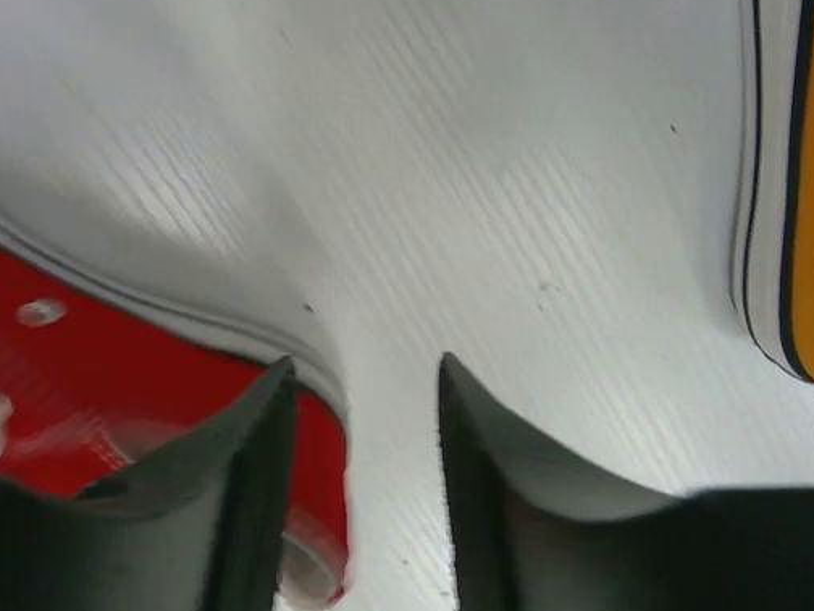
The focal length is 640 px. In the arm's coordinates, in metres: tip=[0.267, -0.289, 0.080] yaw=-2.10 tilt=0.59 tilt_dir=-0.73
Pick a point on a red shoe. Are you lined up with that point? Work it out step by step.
Red shoe: at (67, 367)
Where the gripper would land: (338, 282)
Offset right in the image ≈ -0.085 m
Offset up in the image ≈ -0.017 m
Image right, in the arm's axes = (cos(yaw), sin(yaw)) = (cos(-2.10), sin(-2.10)) = (-0.505, -0.863)
Image up, in the arm's axes = (-sin(yaw), cos(yaw)) = (0.863, -0.505)
Move = offset right × image right + offset up × image up = -0.085 × (-0.505, -0.863) + (-0.017) × (0.863, -0.505) = (0.028, 0.082) m
Goal = tip + move = (0.267, -0.289) + (0.028, 0.082) = (0.295, -0.207) m
Distance to move = √(0.028² + 0.082²) = 0.087 m
Lined up (within 0.02 m)? 0.087 ≥ 0.02, so no
